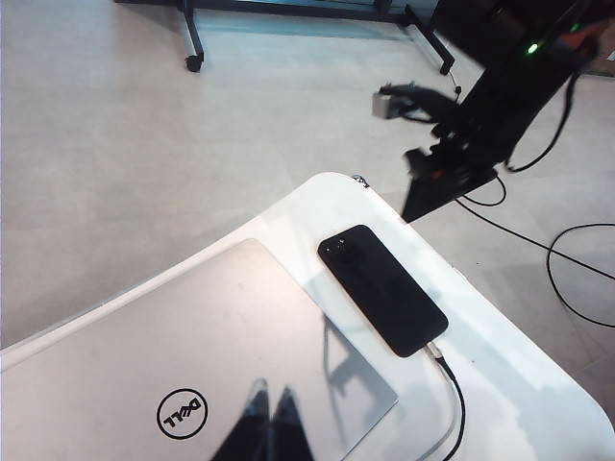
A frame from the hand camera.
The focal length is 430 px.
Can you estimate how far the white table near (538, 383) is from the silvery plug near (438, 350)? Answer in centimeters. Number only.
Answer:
11.9
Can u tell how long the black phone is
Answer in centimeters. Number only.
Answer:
16.1
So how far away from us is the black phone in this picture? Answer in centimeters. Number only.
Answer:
49.6
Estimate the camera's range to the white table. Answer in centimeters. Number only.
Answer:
48.1
